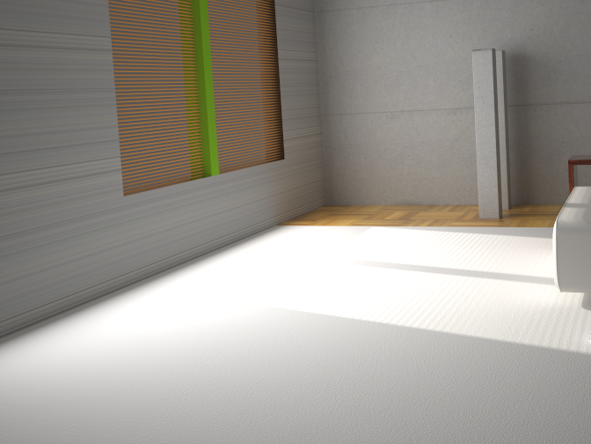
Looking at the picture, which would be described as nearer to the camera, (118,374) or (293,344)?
(118,374)

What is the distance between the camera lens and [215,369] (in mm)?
3985

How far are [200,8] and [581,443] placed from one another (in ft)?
16.7

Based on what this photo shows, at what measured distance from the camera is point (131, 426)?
3.38 m

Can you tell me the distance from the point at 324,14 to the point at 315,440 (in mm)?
6775

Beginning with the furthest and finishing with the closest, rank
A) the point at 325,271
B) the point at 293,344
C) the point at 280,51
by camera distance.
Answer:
the point at 280,51
the point at 325,271
the point at 293,344

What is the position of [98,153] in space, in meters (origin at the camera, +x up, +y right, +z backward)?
(0.49, -1.39, -5.58)

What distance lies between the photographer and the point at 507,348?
394 cm

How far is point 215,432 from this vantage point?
128 inches

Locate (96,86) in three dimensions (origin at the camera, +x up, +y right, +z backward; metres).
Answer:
(0.96, -1.40, -5.53)

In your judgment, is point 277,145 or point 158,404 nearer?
point 158,404

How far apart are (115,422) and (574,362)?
2.10 m

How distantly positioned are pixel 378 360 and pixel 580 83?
5274mm

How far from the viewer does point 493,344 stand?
4.01 metres

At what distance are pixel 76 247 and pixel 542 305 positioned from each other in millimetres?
3070

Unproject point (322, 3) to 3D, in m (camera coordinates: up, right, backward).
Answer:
(2.58, 0.31, -9.00)

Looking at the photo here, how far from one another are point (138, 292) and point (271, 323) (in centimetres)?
143

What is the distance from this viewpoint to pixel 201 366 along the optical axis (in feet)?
13.2

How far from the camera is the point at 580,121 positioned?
804 centimetres

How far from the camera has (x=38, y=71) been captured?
5.02 metres

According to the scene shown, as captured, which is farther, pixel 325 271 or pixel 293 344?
pixel 325 271

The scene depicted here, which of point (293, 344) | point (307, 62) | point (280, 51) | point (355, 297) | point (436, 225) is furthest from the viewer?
point (307, 62)

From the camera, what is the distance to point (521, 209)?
815cm
